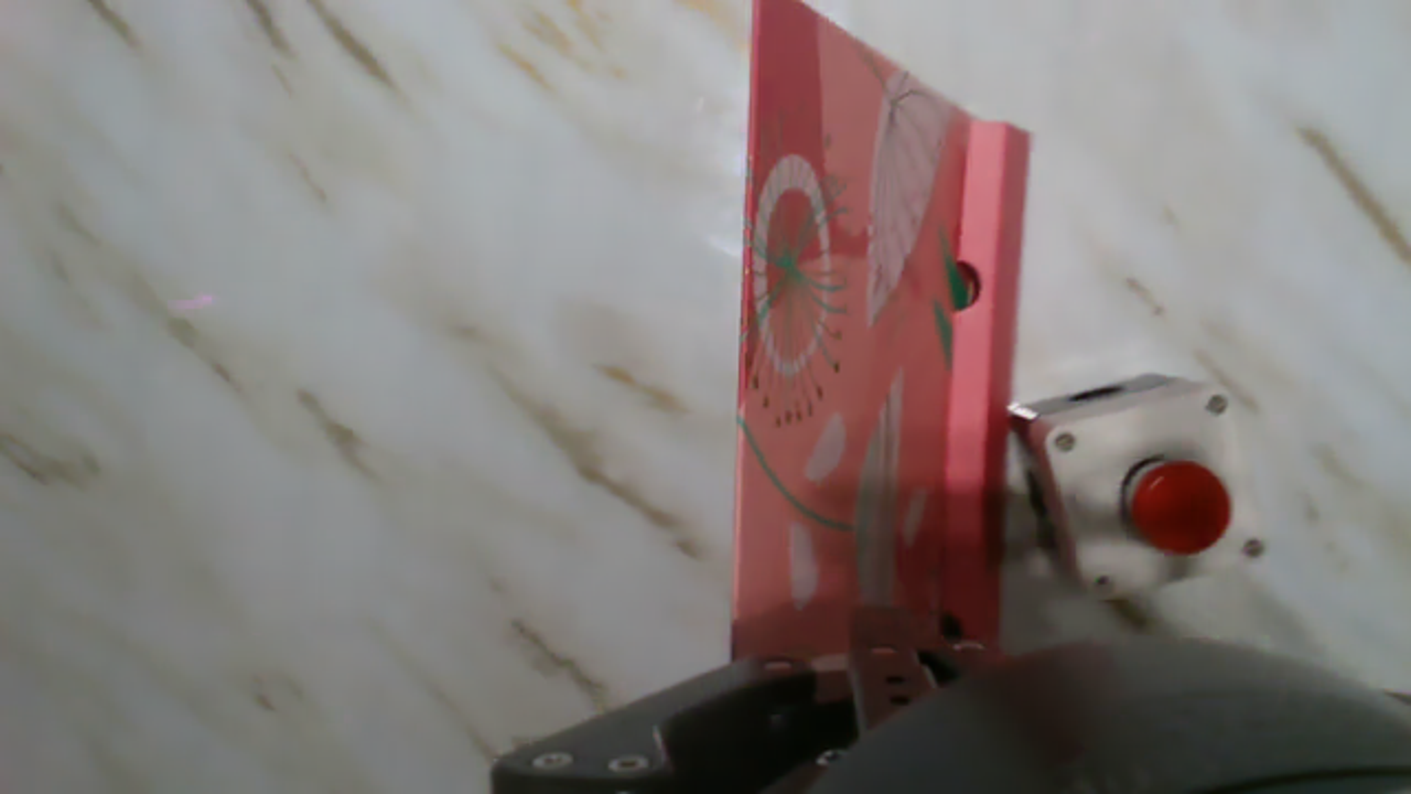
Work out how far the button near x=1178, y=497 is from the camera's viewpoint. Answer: 35.9 cm
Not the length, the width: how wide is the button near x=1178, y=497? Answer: 3.5 cm
